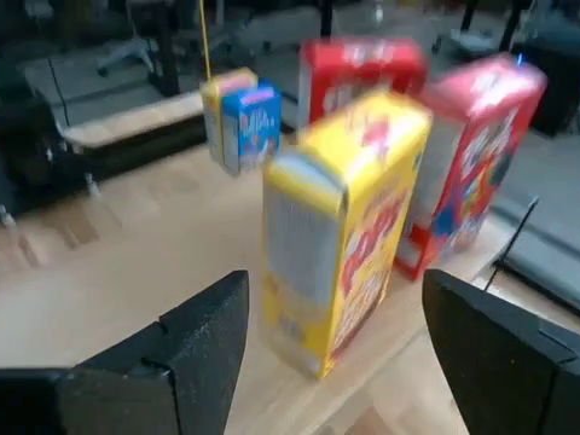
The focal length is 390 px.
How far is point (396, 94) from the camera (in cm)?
24.5
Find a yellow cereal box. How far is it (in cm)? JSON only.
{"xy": [340, 180], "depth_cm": 13.3}
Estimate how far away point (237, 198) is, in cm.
32.0
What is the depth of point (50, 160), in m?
0.522
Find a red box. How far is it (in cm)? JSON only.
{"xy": [353, 65], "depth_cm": 22.4}
